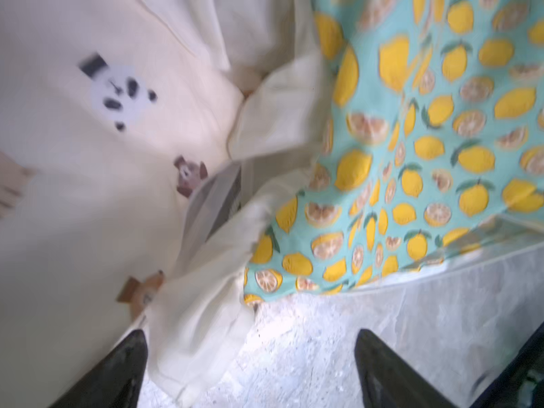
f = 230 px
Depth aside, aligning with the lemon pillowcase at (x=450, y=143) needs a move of 15.2 cm to the right and 4.9 cm up.
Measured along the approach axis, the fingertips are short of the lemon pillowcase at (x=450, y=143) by 11.3 cm.
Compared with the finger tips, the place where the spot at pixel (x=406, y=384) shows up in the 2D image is lower.
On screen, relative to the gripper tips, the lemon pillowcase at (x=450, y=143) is higher.
